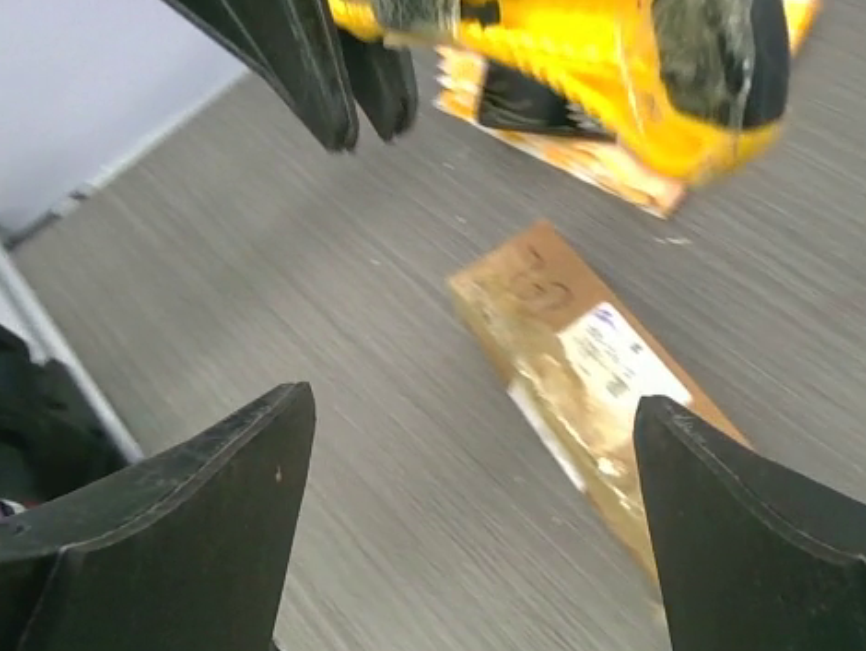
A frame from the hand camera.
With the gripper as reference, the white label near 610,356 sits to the right.
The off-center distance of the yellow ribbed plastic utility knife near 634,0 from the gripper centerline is 0.9 inches right.
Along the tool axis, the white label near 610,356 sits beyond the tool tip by 6.5 inches.
